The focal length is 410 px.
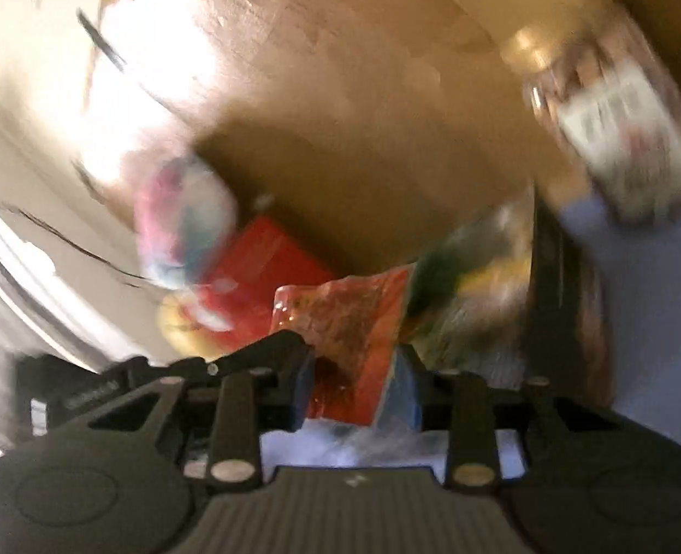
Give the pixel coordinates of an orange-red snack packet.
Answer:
[348, 339]

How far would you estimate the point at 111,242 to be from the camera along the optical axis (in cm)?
79.9

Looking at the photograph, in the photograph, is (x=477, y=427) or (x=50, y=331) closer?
(x=477, y=427)

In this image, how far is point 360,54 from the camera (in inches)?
12.81

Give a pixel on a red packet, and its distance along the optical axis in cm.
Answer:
(266, 257), 47.1 cm

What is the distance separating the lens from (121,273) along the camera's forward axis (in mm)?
807

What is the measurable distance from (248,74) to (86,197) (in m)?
0.56

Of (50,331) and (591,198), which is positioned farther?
(50,331)

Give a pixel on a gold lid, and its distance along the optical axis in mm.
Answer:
(531, 50), 202 mm

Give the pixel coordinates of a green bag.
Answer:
[468,290]

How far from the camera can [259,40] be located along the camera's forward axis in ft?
1.13

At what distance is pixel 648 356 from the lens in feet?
0.54

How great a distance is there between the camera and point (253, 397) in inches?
3.33

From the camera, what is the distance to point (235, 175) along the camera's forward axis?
50.6cm

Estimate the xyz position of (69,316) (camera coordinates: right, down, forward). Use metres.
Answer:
(-0.742, 0.114, 0.933)

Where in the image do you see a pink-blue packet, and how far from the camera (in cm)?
[184,224], 42.9 cm

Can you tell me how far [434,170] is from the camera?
39.3cm

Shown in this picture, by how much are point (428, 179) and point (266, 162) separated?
7.64 inches

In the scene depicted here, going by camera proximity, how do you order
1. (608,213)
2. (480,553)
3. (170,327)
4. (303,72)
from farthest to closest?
(170,327)
(303,72)
(608,213)
(480,553)

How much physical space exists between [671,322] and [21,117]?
41.36 inches

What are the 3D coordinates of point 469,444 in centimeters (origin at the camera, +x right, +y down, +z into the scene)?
(2.3, 3.0, 6.6)

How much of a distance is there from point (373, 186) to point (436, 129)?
0.339 ft
